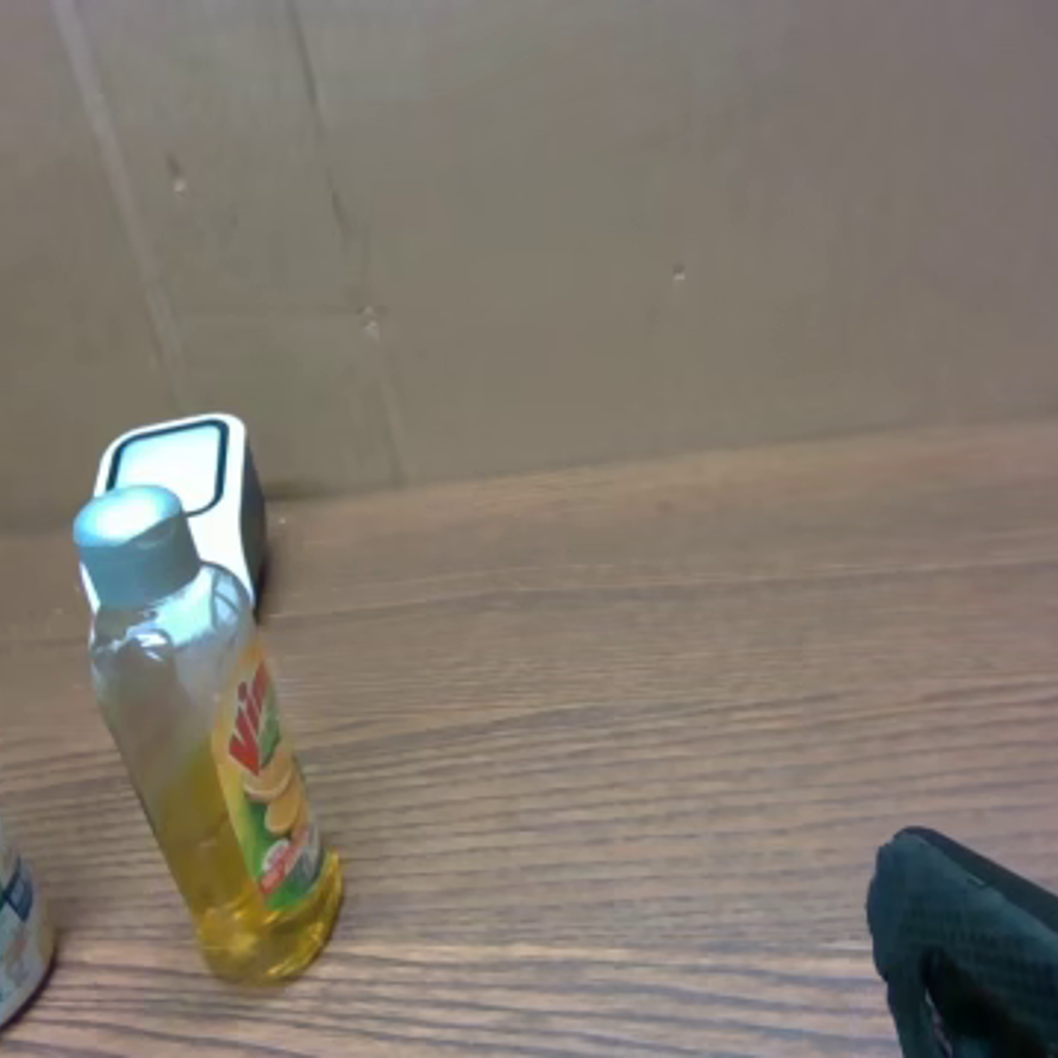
- Looking at the bottle @ 180,671, how wide is it?
- Roughly 46 millimetres
- Checking: how far is the bottle @ 180,671 from my camera right now?
- Roughly 262 millimetres
